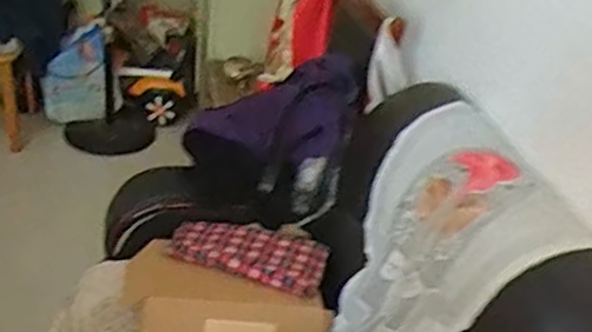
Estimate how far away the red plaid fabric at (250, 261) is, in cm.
149.0
